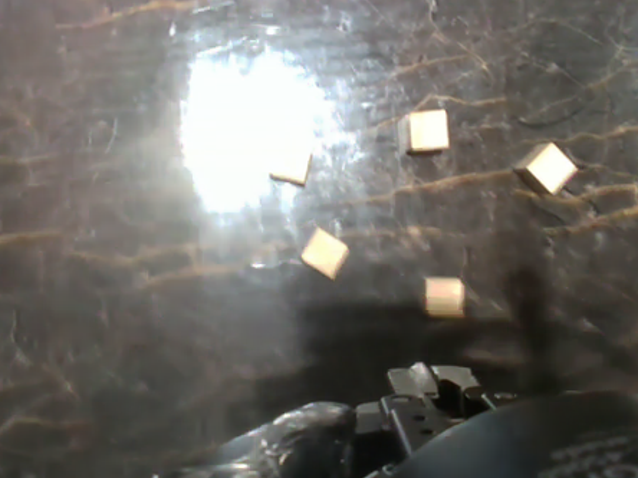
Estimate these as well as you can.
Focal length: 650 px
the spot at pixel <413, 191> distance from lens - 14.7 in
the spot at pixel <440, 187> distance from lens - 14.7 in
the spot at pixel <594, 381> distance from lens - 14.9 in
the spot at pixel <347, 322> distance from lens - 14.7 in
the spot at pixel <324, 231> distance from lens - 14.6 in
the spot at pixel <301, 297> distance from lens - 14.7 in
